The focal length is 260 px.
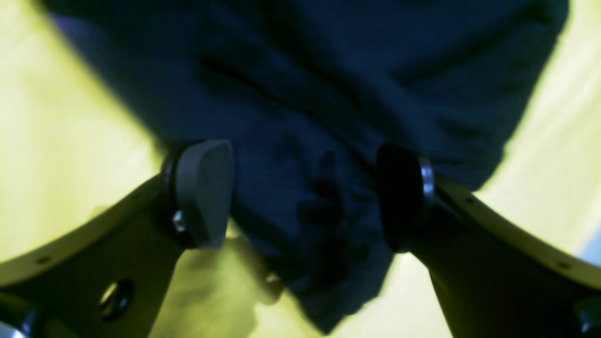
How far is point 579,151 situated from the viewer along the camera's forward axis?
11.00 inches

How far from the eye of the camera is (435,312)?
0.842 feet

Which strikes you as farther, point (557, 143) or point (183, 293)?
point (557, 143)

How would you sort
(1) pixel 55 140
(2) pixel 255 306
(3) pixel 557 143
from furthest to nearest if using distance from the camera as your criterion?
1. (3) pixel 557 143
2. (2) pixel 255 306
3. (1) pixel 55 140

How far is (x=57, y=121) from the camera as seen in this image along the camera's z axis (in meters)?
0.120

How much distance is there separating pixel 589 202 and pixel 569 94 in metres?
0.166

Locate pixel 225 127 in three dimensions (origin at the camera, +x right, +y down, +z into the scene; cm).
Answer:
(-3.6, -2.0, 12.1)

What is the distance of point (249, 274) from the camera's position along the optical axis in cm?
16.6

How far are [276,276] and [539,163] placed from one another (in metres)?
0.284

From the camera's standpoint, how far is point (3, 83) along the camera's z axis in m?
0.110

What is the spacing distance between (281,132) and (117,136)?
8.3 cm

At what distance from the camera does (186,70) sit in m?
0.113

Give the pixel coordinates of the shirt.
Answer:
(319, 202)

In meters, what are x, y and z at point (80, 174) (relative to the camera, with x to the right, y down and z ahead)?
(-0.110, 0.003, 0.127)

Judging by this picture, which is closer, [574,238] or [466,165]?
[466,165]

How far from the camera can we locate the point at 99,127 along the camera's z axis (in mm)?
126

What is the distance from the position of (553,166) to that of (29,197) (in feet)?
1.389

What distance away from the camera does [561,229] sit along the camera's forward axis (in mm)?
308
